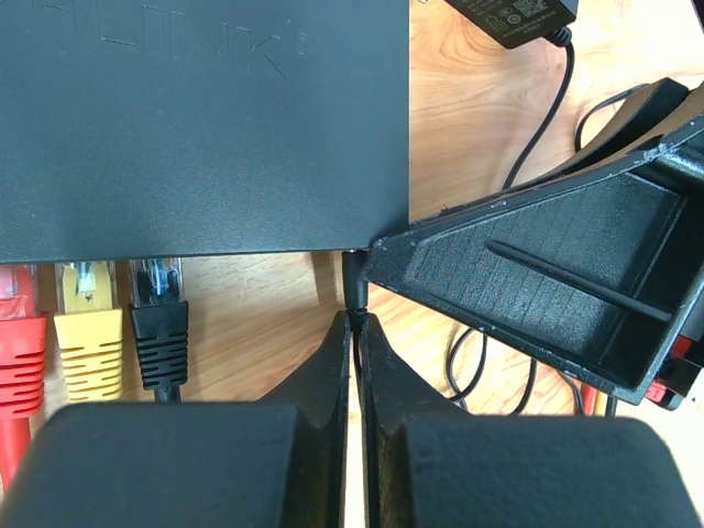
Distance from point (x=101, y=153) to point (x=480, y=65) (millimetres)? Return JSON.
=> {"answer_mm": 148}
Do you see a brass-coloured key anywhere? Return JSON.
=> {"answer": false}
Checking: how far is the small black power adapter from my camera right now (millimetres)? Return JSON.
=> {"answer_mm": 162}
